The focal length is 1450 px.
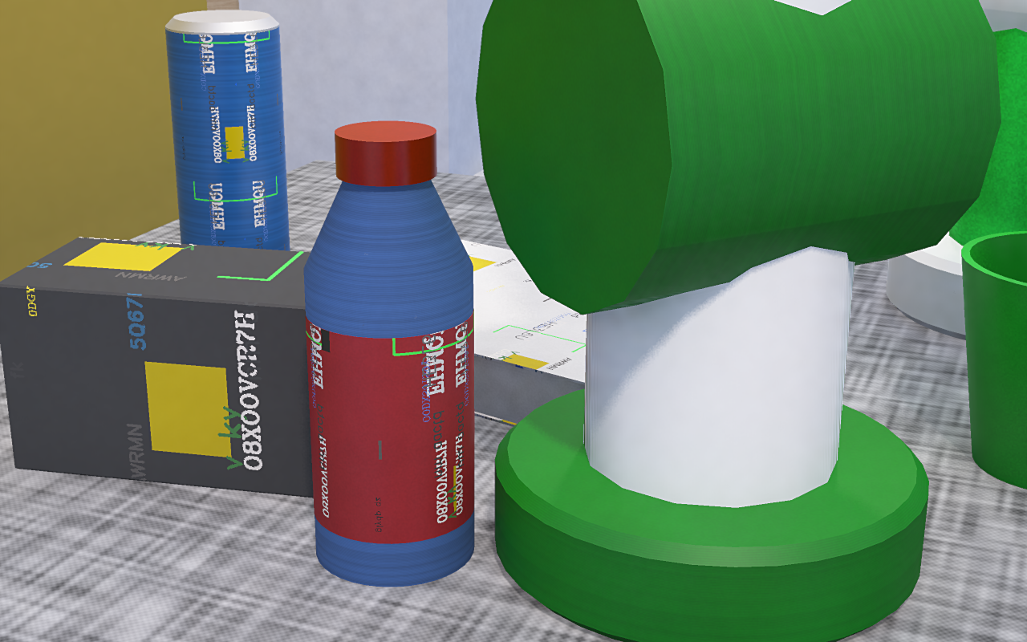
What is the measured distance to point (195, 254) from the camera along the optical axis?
0.538 m

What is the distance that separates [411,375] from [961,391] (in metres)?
0.279

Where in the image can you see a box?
[160,364]

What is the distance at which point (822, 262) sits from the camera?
16.10 inches

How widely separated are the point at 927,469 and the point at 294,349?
0.766ft

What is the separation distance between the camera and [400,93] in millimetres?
3279

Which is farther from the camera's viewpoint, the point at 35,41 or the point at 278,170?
the point at 35,41

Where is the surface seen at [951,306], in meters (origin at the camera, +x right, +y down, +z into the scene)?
(0.198, -0.006, 0.658)

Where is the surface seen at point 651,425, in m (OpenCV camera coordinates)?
(0.040, 0.031, 0.424)

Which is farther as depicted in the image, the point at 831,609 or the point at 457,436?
the point at 457,436

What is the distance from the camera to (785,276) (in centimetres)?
40.4

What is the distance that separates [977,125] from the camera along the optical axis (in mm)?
404

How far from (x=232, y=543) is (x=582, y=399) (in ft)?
0.417

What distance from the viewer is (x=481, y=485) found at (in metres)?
0.517

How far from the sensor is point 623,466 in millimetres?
434

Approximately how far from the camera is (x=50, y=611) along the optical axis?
435 mm

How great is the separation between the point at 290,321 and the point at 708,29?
188mm

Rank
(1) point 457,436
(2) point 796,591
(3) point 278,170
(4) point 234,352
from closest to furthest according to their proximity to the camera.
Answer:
1. (2) point 796,591
2. (1) point 457,436
3. (4) point 234,352
4. (3) point 278,170
